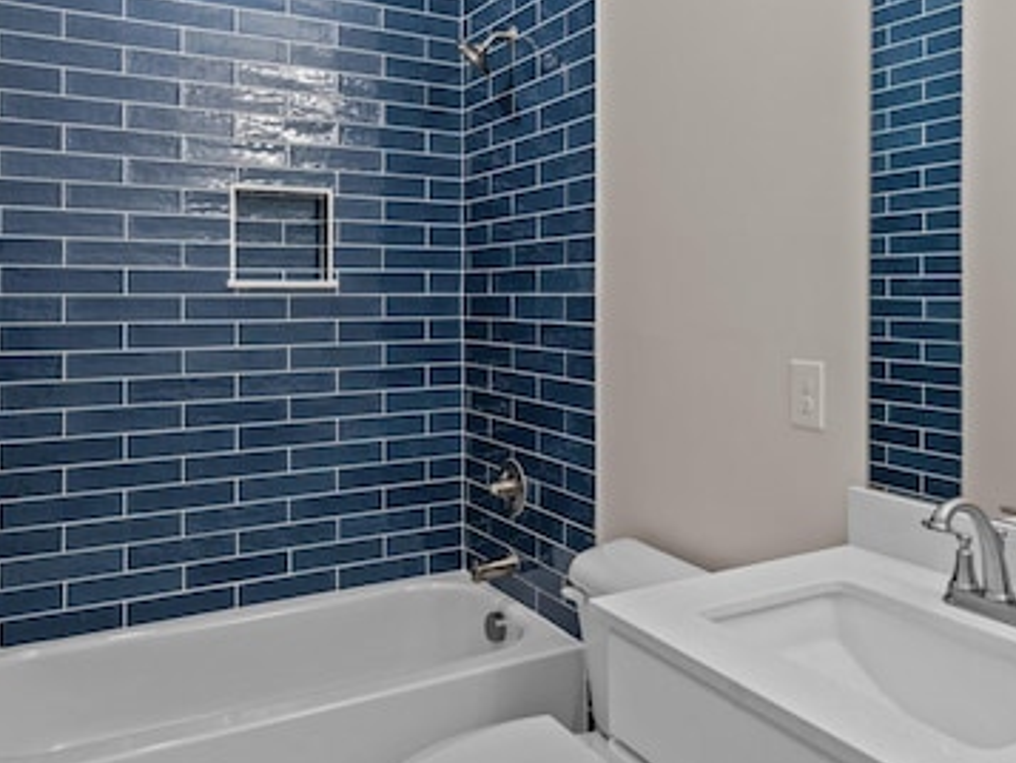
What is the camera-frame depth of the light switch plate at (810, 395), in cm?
165.6
